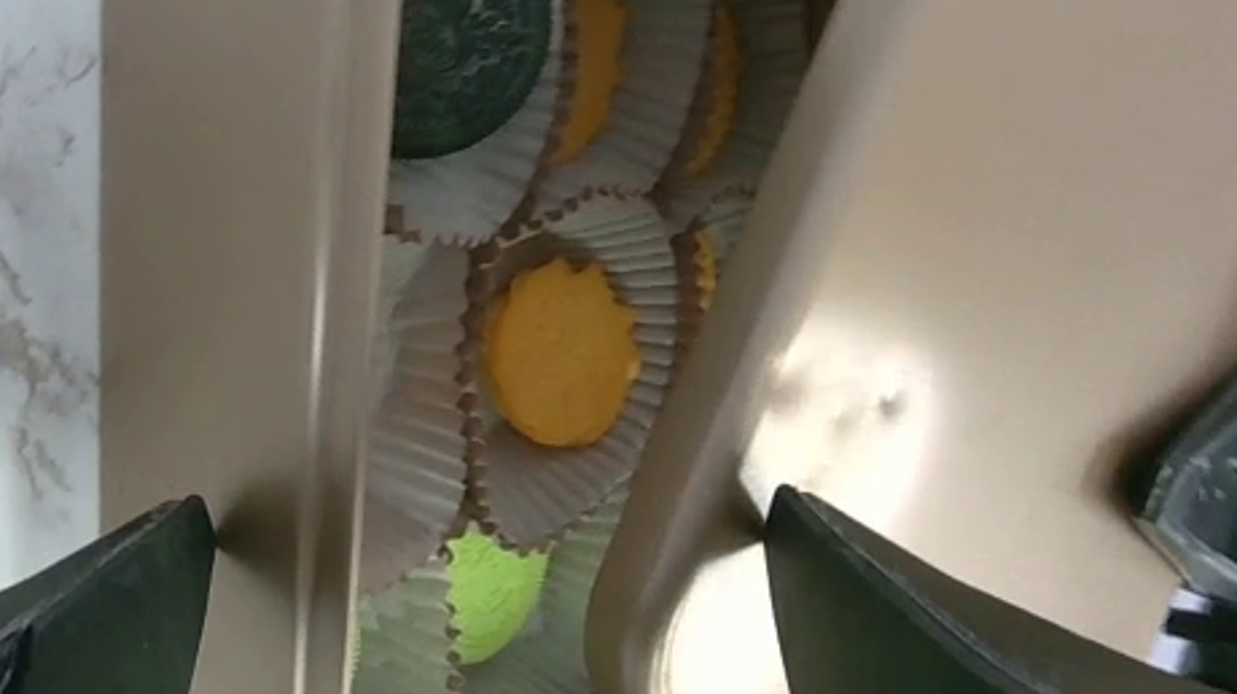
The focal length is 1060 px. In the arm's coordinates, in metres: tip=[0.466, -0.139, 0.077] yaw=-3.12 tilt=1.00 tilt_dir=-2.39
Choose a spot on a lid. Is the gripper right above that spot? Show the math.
Lid: pixel (1050, 195)
Going straight down, the gripper lands at: (212, 423)
Gap right in the picture ≈ 0.091 m
Gap up in the picture ≈ 0.040 m
Picture right, in the arm's axes = (cos(yaw), sin(yaw)) = (cos(-3.12), sin(-3.12)) = (-1.000, -0.022)
Picture up, in the arm's axes = (-sin(yaw), cos(yaw)) = (0.022, -1.000)
Move = gap right × picture right + gap up × picture up = 0.091 × (-1.000, -0.022) + 0.040 × (0.022, -1.000) = (-0.090, -0.042) m
Goal = tip + move = (0.466, -0.139) + (-0.090, -0.042) = (0.376, -0.181) m
Length of the move = √((-0.090)² + (-0.042)²) = 0.099 m
Lined up (within 0.02 m)? 0.099 ≥ 0.02, so no
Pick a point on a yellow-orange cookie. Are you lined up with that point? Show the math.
Yellow-orange cookie: pixel (560, 334)
Going straight down, the gripper lands at: (212, 423)
Gap right in the picture ≈ 0.079 m
Gap up in the picture ≈ 0.004 m
Picture right, in the arm's axes = (cos(yaw), sin(yaw)) = (cos(-3.12), sin(-3.12)) = (-1.000, -0.022)
Picture up, in the arm's axes = (-sin(yaw), cos(yaw)) = (0.022, -1.000)
Move = gap right × picture right + gap up × picture up = 0.079 × (-1.000, -0.022) + 0.004 × (0.022, -1.000) = (-0.079, -0.006) m
Goal = tip + move = (0.466, -0.139) + (-0.079, -0.006) = (0.387, -0.145) m
Length of the move = √((-0.079)² + (-0.006)²) = 0.079 m
Lined up (within 0.02 m)? 0.079 ≥ 0.02, so no
